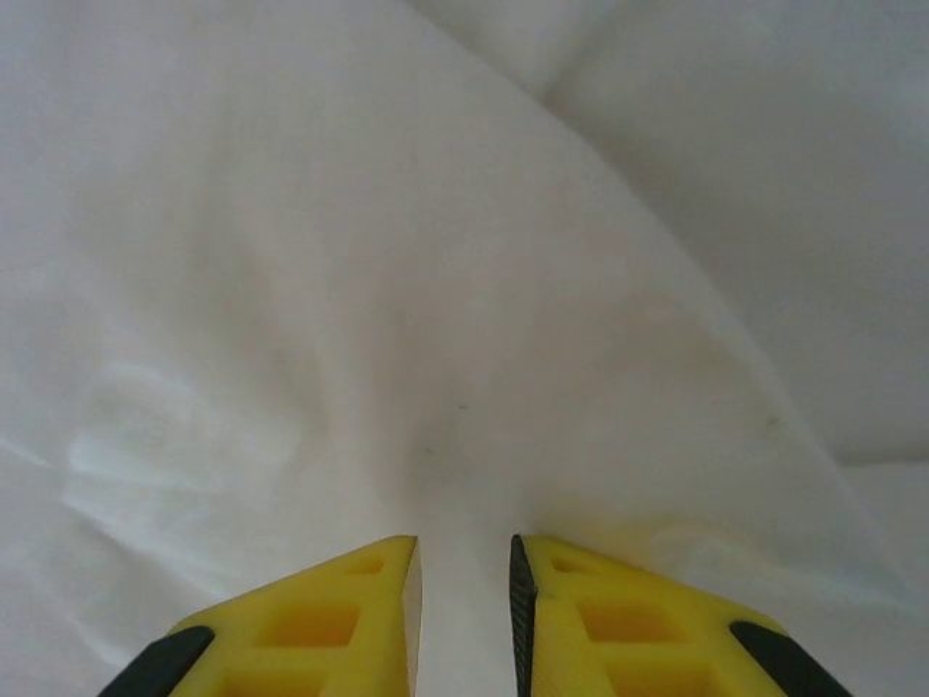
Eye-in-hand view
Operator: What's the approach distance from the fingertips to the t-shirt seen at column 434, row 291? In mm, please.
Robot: 20 mm
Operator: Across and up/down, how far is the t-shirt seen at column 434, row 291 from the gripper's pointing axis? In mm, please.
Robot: 5 mm to the left, 40 mm up
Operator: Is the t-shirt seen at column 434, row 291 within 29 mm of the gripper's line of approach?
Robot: no
